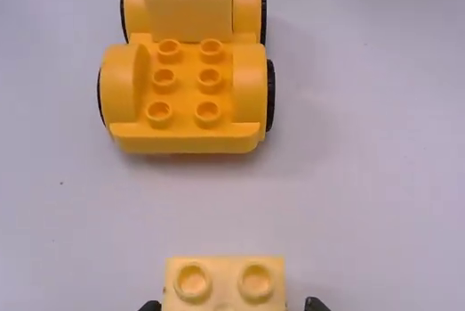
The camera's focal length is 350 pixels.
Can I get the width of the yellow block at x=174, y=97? 54 mm
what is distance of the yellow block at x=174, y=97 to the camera 121 mm
